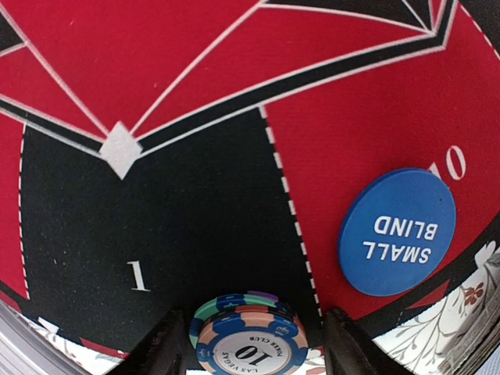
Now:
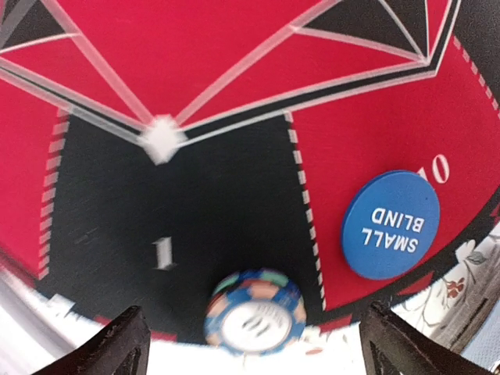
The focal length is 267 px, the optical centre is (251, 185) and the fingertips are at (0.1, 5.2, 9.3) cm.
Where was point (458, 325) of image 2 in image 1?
[477, 334]
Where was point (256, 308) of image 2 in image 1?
[250, 338]
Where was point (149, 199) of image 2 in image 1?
[116, 217]
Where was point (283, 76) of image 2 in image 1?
[254, 64]
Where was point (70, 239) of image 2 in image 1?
[44, 262]
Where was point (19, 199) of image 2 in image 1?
out of view
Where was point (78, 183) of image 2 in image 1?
[43, 204]
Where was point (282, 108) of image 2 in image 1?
[256, 102]
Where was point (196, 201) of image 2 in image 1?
[166, 218]
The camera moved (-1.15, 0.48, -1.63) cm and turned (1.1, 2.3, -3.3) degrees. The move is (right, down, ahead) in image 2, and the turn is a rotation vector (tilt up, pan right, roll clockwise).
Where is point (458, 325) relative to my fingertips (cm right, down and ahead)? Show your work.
Same point in image 1: (477, 334)
Lens distortion: too large to triangulate
Estimated depth ≈ 10.7 cm
Right of the camera ≈ 12.1 cm
Down from the camera ≈ 8.1 cm
Offset = (right, down, depth) − fingertips = (12.1, 8.1, 10.7) − (0.1, 5.2, 9.3) = (12.0, 2.9, 1.4) cm
Would closing now pinch that exact spot? no
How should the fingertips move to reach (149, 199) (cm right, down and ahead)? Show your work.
Same point in image 1: (116, 217)
Lens distortion: too large to triangulate
Estimated depth ≈ 9.6 cm
Right of the camera = (x − centre x) × depth / focal length = (149 − 251) × 9.6 / 267 = -3.7 cm
Down from the camera = (y − centre y) × depth / focal length = (199 − 185) × 9.6 / 267 = 0.5 cm
Offset = (right, down, depth) − fingertips = (-3.7, 0.5, 9.6) − (0.1, 5.2, 9.3) = (-3.8, -4.7, 0.3) cm
Would closing now pinch that exact spot? no
